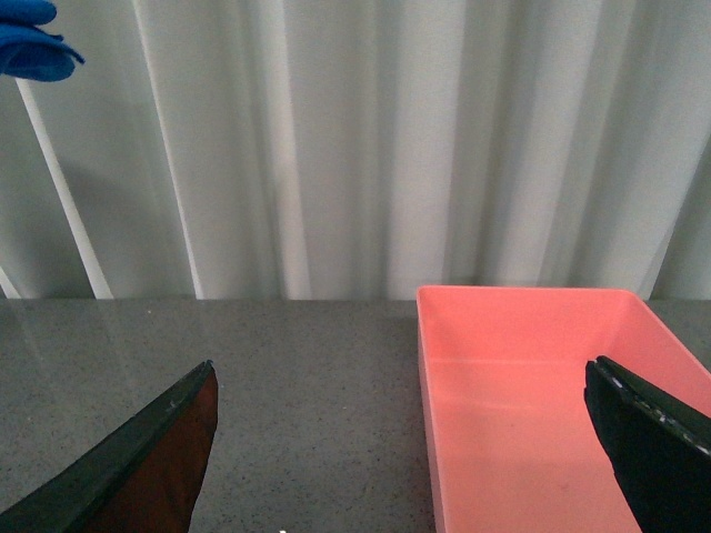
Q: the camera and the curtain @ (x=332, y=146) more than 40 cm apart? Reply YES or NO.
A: YES
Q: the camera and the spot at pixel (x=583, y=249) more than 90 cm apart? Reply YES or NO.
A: NO
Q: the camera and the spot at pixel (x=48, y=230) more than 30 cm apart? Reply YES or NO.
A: YES
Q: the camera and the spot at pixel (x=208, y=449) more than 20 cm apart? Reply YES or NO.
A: NO
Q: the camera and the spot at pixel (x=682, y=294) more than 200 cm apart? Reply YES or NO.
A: NO
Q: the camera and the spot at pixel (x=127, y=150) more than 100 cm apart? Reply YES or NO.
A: NO
